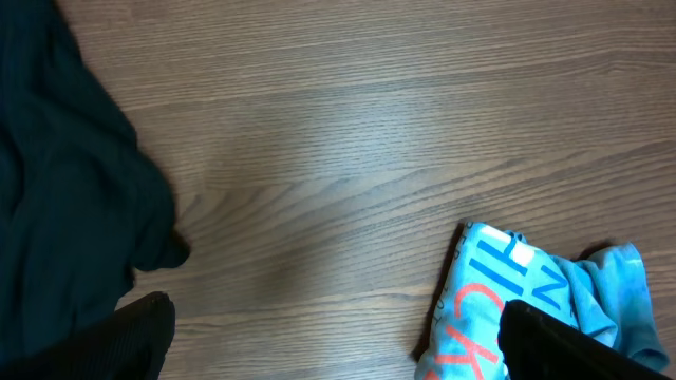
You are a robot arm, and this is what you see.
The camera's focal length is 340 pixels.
axial distance tip to the black garment at pixel column 88, row 216 - 0.188m
the black garment at pixel column 88, row 216 L-R distance from jaws - Left 0.222m
